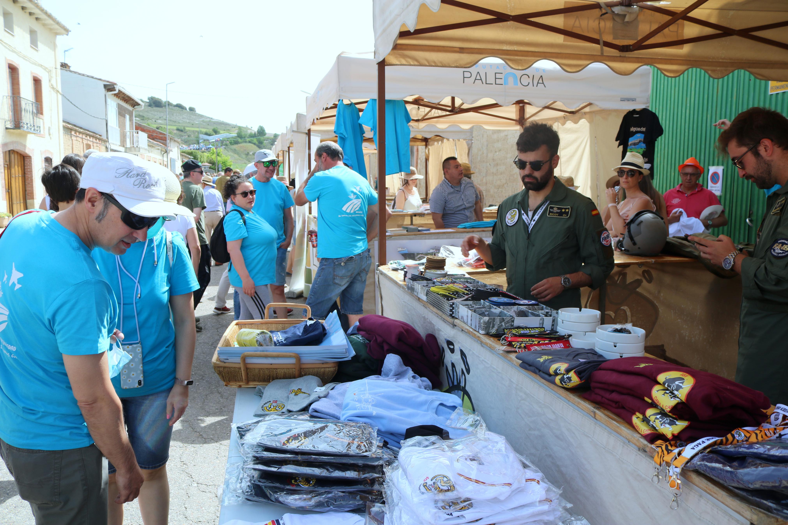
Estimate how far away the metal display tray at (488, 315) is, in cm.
219.9
